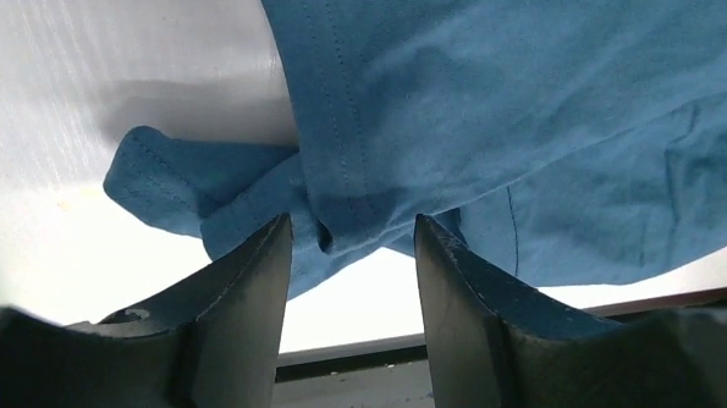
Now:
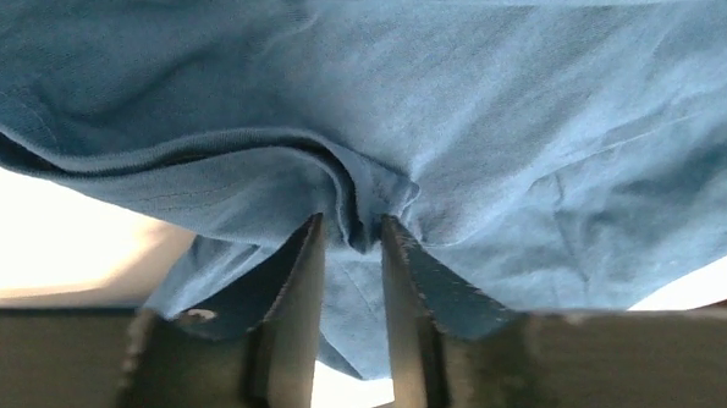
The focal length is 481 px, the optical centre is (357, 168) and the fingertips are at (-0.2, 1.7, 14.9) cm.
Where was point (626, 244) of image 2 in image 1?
[719, 192]
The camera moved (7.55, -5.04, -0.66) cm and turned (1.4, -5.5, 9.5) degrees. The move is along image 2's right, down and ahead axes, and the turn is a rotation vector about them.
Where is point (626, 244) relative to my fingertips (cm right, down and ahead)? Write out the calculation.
Match in image 1: (719, 192)
Lens distortion: small
With the camera's turn undone = (719, 192) rotated by (-1.4, 5.5, -9.5) degrees = (797, 137)
Shift in x = 797 - 626 = 171 px
Pixels from centre = 797 - 357 = 440 px
Depth = (focal length * move right - pixels from centre * move ahead) / shift = (481 * 7.55 - 440 * (-0.66)) / 171 = (3631.55 - (-290.4)) / 171 = 3921.95 / 171 = 22.9 cm
Right of the camera = (x - centre x) * depth / focal length = (626 - 357) * 22.9 / 481 = 12.8 cm
Down from the camera = (y - centre y) * depth / focal length = (244 - 168) * 22.9 / 481 = 3.6 cm
From the fingertips = (right, down, depth) - fingertips = (12.8, 3.6, 22.9) - (-0.2, 1.7, 14.9) = (13.0, 1.9, 8.0) cm
If I closed now, would that point be between the fingertips? no
